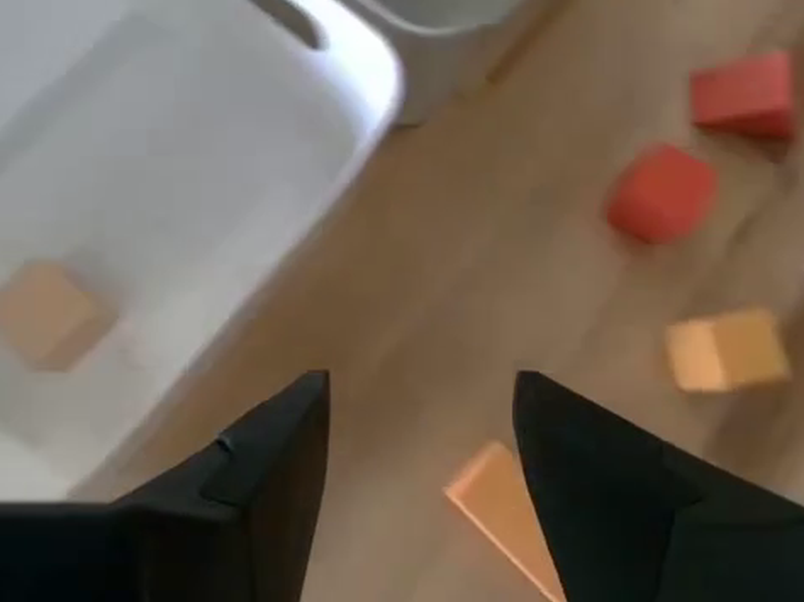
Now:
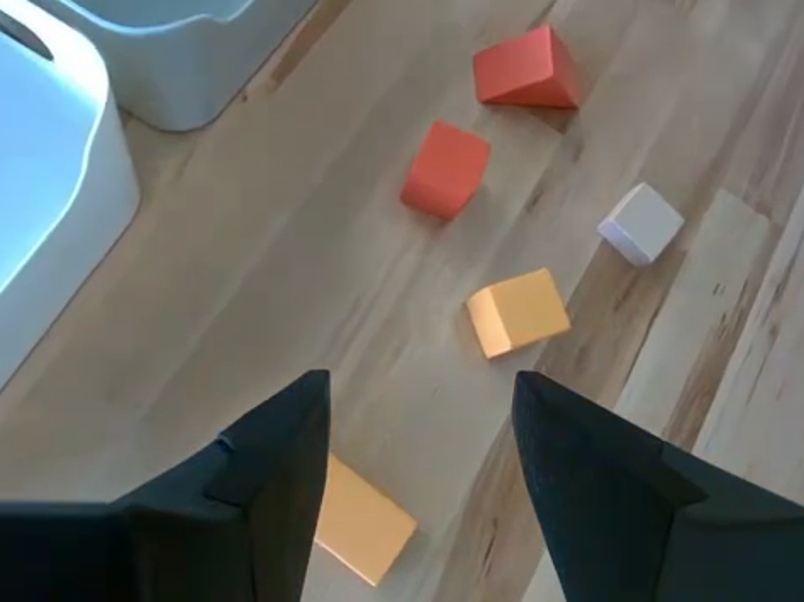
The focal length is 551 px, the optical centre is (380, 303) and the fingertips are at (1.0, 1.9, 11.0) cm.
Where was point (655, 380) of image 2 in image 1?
out of view
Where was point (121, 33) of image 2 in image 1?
[416, 33]
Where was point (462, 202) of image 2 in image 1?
[678, 228]
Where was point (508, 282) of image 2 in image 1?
[727, 318]
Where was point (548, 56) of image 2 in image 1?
[780, 87]
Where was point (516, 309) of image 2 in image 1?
[733, 348]
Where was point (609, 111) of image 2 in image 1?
out of view
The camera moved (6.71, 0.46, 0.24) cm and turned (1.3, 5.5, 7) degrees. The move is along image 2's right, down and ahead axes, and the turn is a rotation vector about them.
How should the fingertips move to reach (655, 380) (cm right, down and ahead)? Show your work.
In image 1: out of view, so can't triangulate
Estimated depth ≈ 27.3 cm
Right of the camera = (x − centre x) × depth / focal length = (655 − 380) × 27.3 / 551 = 13.6 cm
Down from the camera = (y − centre y) × depth / focal length = (380 − 303) × 27.3 / 551 = 3.8 cm
From the fingertips = (right, down, depth) − fingertips = (13.6, 3.8, 27.3) − (1.0, 1.9, 11.0) = (12.6, 1.9, 16.3) cm
Would the fingertips close on that exact spot? no
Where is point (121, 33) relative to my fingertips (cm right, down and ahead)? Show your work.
In image 1: (416, 33)
Lens distortion: small
With the camera's turn undone = (416, 33) rotated by (-1.3, -5.5, -7) degrees = (331, 49)
Shift in x = 331 − 121 = 210 px
Pixels from centre = 331 − 380 = -49 px
Depth = (focal length × move right − pixels from centre × move ahead) / shift = (551 × 6.71 − (-49) × 0.24) / 210 = (3697.21 − (-11.76)) / 210 = 3708.97 / 210 = 17.7 cm
Right of the camera = (x − centre x) × depth / focal length = (121 − 380) × 17.7 / 551 = -8.3 cm
Down from the camera = (y − centre y) × depth / focal length = (33 − 303) × 17.7 / 551 = -8.7 cm
From the fingertips = (right, down, depth) − fingertips = (-8.3, -8.7, 17.7) − (1.0, 1.9, 11.0) = (-9.3, -10.6, 6.7) cm
Would the fingertips close on that exact spot? no
